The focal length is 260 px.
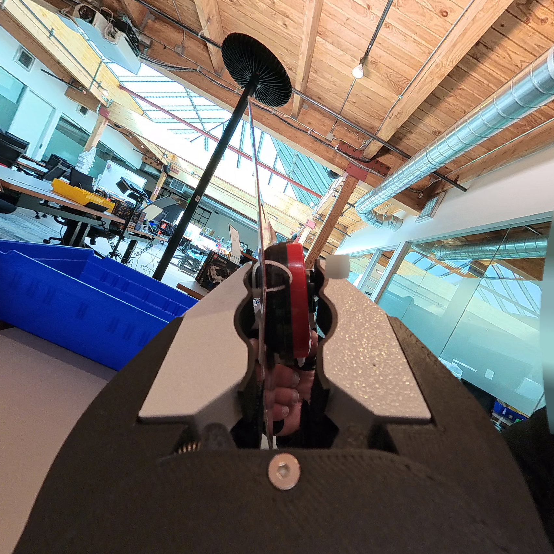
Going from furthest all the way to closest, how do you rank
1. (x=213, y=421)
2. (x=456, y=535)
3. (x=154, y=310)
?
(x=154, y=310) > (x=213, y=421) > (x=456, y=535)

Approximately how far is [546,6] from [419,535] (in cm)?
317.5

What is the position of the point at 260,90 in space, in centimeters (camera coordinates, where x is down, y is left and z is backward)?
(-103.8, 8.4, -152.5)

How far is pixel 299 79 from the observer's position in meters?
3.315

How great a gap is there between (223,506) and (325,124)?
4.667 metres

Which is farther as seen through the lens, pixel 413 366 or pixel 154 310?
pixel 154 310

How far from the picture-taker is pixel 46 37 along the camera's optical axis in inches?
197.64

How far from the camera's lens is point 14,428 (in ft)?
0.790

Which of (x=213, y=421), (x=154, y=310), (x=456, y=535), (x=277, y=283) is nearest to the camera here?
(x=456, y=535)

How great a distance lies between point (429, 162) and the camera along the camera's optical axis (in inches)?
99.10

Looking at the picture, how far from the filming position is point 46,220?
14.801 feet

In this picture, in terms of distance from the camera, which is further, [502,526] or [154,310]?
[154,310]

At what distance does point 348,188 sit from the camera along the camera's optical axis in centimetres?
411.4

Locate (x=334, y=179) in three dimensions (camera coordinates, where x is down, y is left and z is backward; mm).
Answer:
(-1707, -1047, -4681)

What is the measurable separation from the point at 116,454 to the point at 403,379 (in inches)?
2.76

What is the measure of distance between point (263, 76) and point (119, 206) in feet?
6.907

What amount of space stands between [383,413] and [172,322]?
0.233 feet

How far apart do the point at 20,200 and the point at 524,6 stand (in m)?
3.663

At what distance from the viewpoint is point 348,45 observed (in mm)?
2849

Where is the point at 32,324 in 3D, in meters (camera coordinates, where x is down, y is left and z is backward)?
(0.069, 0.341, -0.377)

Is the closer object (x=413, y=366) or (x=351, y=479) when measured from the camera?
(x=351, y=479)

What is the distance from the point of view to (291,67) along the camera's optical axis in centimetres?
351.0

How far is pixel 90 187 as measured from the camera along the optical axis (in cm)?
346.2
